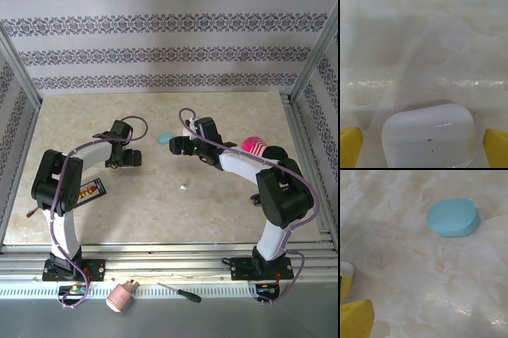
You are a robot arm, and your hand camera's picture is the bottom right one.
how far to strafe and how far to raise or lower to aim at the pale blue case located at (452, 217)
I need it in centimetres. Use a full sentence.
Answer: Getting the TCP in line with the pale blue case located at (452, 217) takes 0.7 cm to the right and 0.8 cm up.
Say the depth of the pale blue case located at (452, 217). I need it in centimetres. Use a full sentence.
Answer: The pale blue case located at (452, 217) sits 20.0 cm from the camera.
